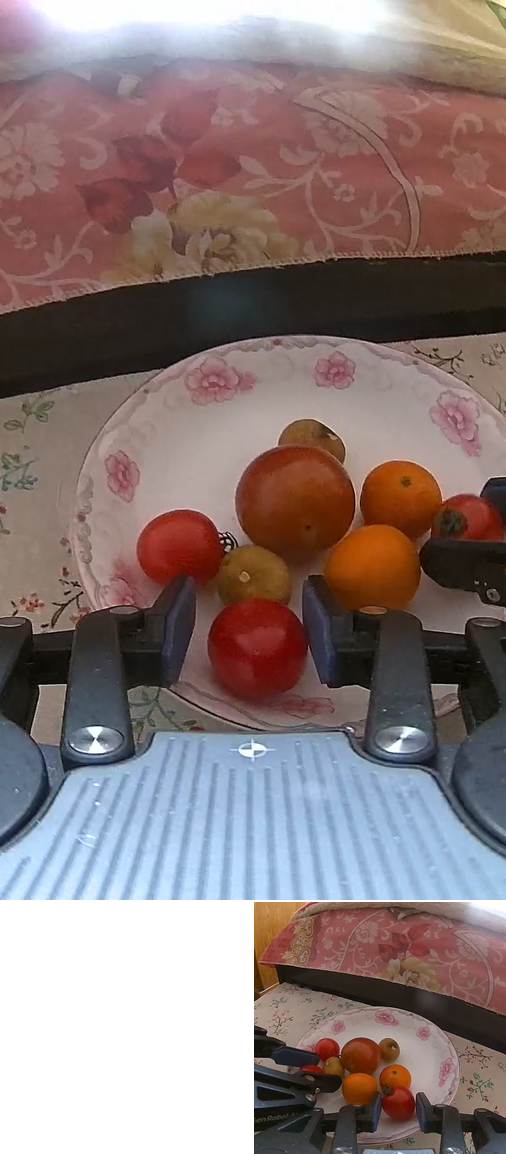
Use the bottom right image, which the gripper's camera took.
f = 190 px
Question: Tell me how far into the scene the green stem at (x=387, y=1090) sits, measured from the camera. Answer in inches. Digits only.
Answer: 5.4

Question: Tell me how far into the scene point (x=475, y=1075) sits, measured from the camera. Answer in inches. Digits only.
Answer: 7.8

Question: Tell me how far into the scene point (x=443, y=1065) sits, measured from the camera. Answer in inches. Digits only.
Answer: 7.4

